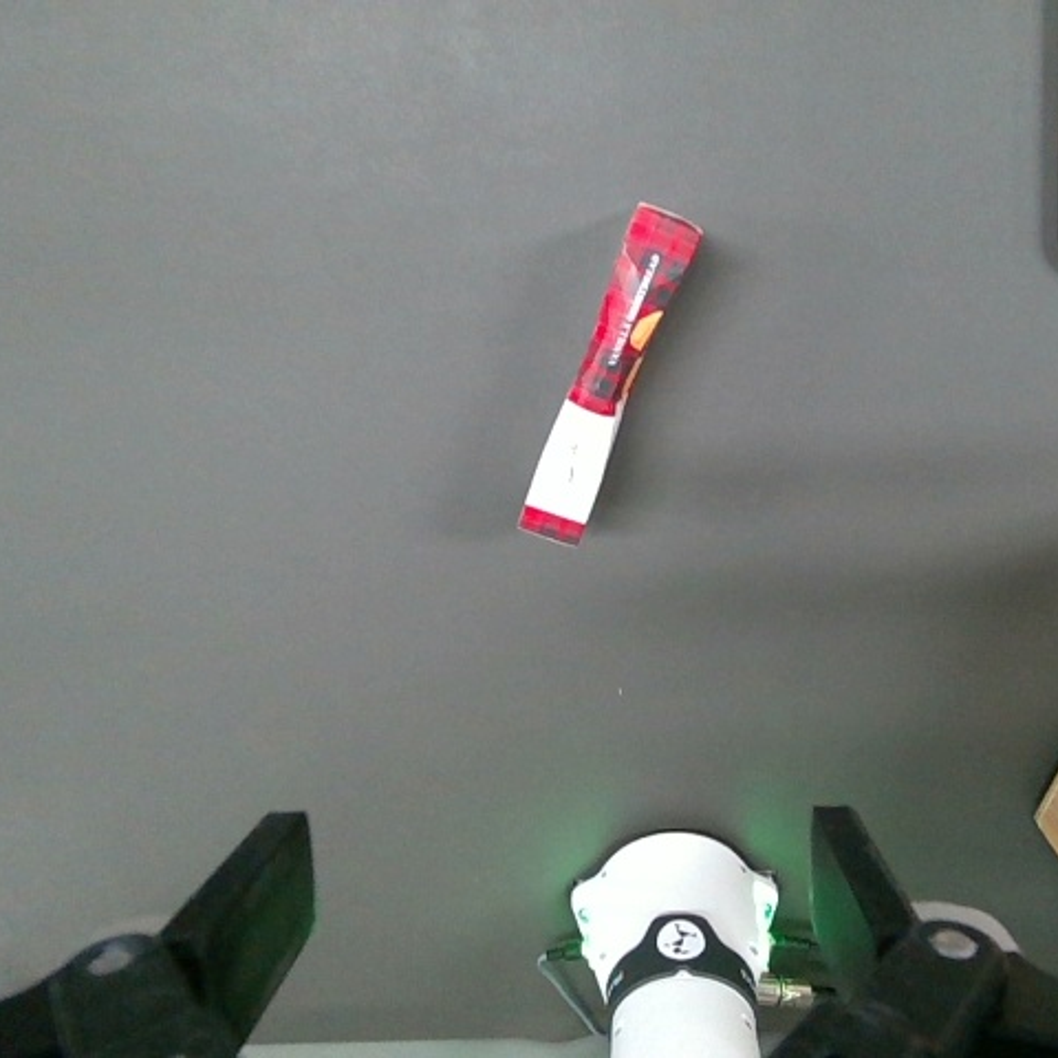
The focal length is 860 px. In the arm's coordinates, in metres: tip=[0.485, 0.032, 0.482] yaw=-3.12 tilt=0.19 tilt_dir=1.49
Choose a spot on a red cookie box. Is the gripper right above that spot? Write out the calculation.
Red cookie box: at (609, 369)
Where the gripper would land: (606, 403)
Offset right in the image ≈ 0.002 m
Offset up in the image ≈ 0.021 m
Image right, in the arm's axes = (cos(yaw), sin(yaw)) = (cos(-3.12), sin(-3.12)) = (-1.000, -0.022)
Image up, in the arm's axes = (-sin(yaw), cos(yaw)) = (0.022, -1.000)
Move = offset right × image right + offset up × image up = 0.002 × (-1.000, -0.022) + 0.021 × (0.022, -1.000) = (-0.002, -0.021) m
Goal = tip + move = (0.485, 0.032) + (-0.002, -0.021) = (0.483, 0.011) m
Distance to move = √((-0.002)² + (-0.021)²) = 0.021 m
Lined up (within 0.02 m)? 0.021 ≥ 0.02, so no
